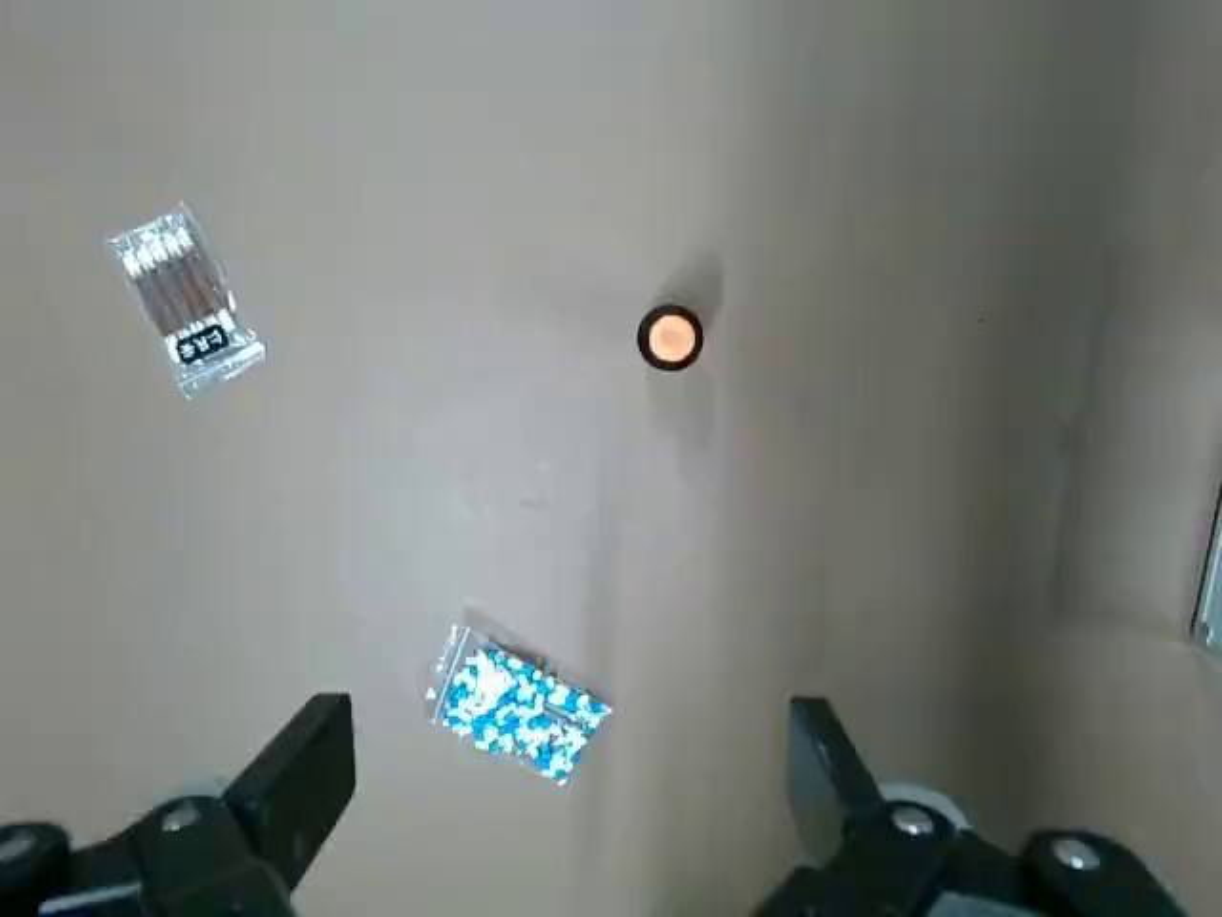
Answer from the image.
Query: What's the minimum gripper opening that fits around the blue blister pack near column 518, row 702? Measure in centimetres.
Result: 10.0 centimetres
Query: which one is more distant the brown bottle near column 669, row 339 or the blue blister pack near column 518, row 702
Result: The blue blister pack is further.
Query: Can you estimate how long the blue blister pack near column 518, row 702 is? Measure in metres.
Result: It's about 0.142 metres long.
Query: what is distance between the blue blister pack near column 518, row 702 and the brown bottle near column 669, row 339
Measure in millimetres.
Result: About 330 millimetres.
